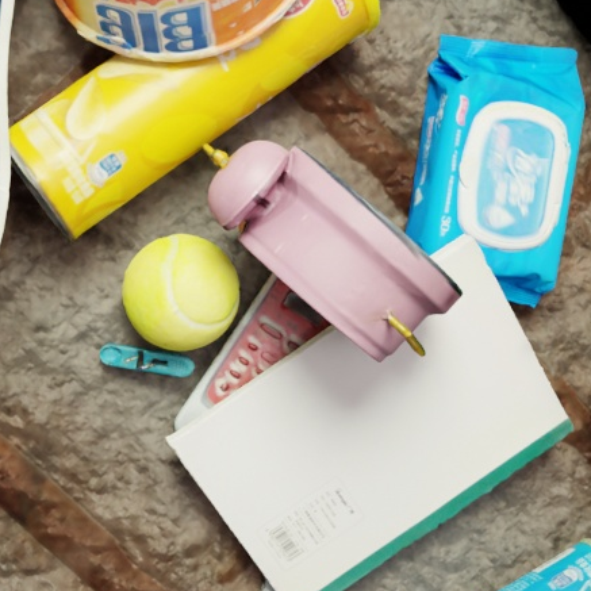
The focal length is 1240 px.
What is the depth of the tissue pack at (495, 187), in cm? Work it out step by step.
Edge pixels: (548, 47), (512, 303)
True span ≈ 15.4 cm
Apparent span = sqrt((548 - 512)^2 + (303 - 47)^2) = 259 px
Distance = focal length * true span / apparent span = 1240 * 15.4 / 259 = 73.7 cm
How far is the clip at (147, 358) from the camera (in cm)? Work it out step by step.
Edge pixels: (99, 352), (195, 367)
True span ≈ 5.6 cm
Apparent span = sqrt((195 - 99)^2 + (367 - 352)^2) = 97 px
Distance = focal length * true span / apparent span = 1240 * 5.6 / 97 = 71.6 cm
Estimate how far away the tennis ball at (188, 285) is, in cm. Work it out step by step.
Edge pixels: (180, 233), (180, 352)
True span ≈ 6.7 cm
Apparent span = 352 - 233 = 119 px
Distance = focal length * true span / apparent span = 1240 * 6.7 / 119 = 69.8 cm
